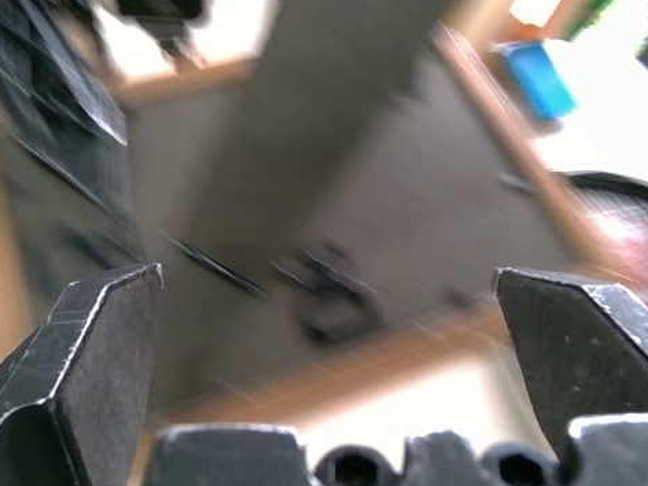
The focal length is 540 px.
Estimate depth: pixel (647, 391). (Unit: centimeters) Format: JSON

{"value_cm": 6.5}

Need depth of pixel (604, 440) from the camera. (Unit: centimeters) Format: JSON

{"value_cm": 5.3}

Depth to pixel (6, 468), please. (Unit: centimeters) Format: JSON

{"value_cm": 5.5}

